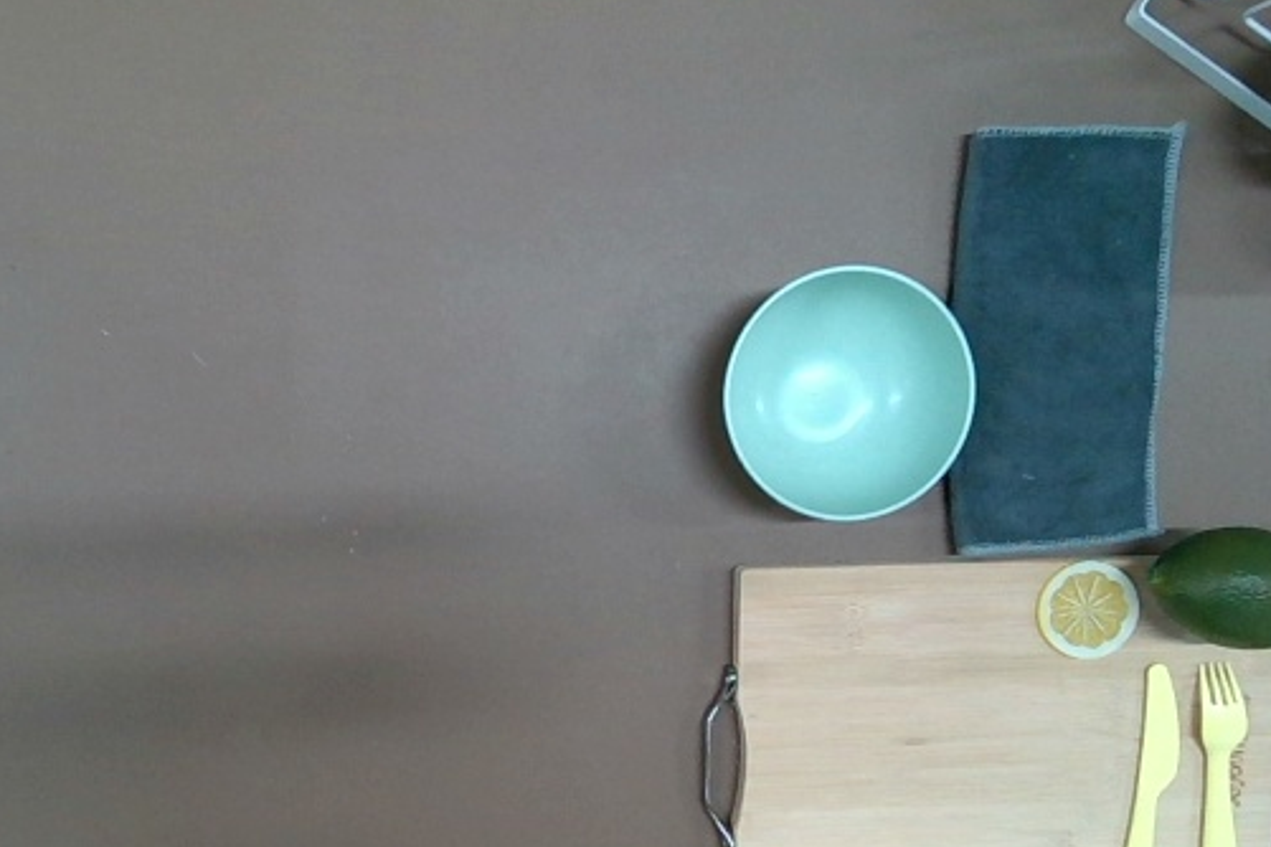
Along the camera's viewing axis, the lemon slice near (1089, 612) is 570 millimeters out.
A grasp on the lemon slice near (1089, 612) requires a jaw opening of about 58 millimeters.
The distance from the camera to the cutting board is 585 millimeters.
